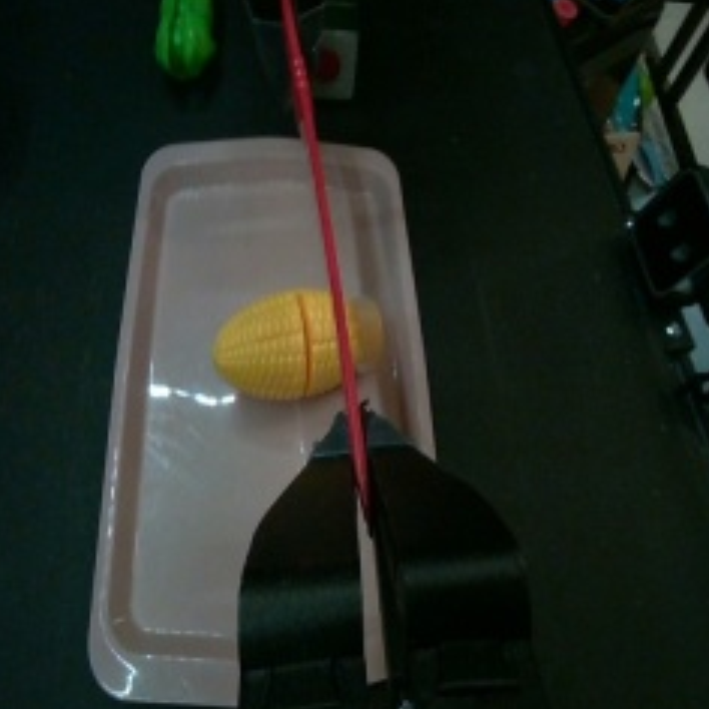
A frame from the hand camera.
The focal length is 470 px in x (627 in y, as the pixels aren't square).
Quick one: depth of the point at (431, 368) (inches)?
approximately 10.5 inches
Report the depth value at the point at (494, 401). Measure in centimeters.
approximately 26.3 centimeters
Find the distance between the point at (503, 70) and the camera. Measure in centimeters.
approximately 36.2 centimeters
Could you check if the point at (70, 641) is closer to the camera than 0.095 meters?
no
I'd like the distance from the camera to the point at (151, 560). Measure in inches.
approximately 8.3 inches
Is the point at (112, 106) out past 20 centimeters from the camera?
yes
